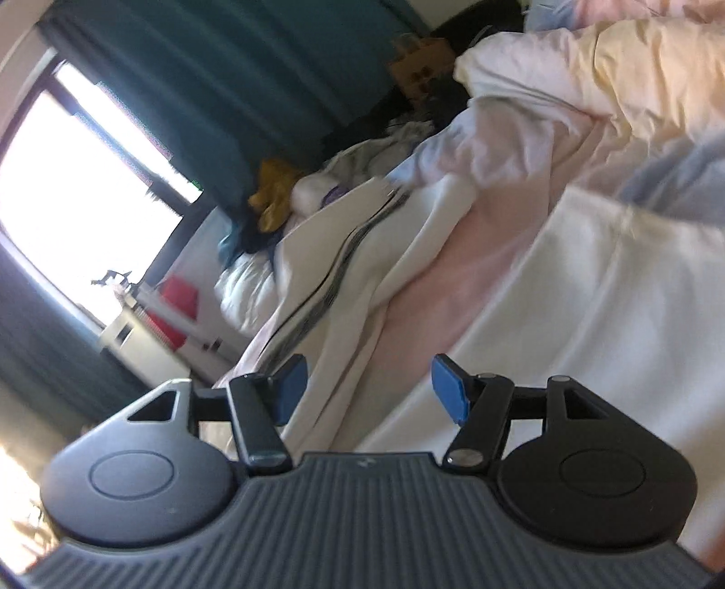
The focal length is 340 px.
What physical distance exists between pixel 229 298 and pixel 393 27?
61.71 inches

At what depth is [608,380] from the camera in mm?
166

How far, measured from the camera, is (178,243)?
1452 mm

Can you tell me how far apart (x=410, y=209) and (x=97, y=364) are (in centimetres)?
174.0

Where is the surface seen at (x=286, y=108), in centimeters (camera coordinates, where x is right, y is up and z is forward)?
(-37.0, 77.9, 134.3)

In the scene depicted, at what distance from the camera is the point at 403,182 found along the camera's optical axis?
492 mm

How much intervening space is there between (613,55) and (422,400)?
43.9 centimetres

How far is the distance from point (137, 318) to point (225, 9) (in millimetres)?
1427

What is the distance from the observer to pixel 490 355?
9.53 inches

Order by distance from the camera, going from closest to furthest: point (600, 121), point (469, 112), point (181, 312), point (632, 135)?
point (632, 135) → point (600, 121) → point (469, 112) → point (181, 312)

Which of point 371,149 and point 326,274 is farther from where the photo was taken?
point 371,149

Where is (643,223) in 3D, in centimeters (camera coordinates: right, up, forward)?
(20.9, 4.4, 18.9)

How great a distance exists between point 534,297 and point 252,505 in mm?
251

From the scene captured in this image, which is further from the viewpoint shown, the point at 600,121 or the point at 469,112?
the point at 469,112

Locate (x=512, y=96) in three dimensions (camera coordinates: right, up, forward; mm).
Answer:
(237, 305, 457)

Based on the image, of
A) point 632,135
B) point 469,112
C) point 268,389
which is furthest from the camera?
point 469,112

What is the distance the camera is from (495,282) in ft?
0.945

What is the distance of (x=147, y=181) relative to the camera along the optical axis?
53.78 inches

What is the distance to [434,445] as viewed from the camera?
0.741ft

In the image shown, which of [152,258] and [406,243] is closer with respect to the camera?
[406,243]

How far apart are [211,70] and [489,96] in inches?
49.97

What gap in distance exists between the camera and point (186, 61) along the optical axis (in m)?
1.092

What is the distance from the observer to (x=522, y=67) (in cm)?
41.5
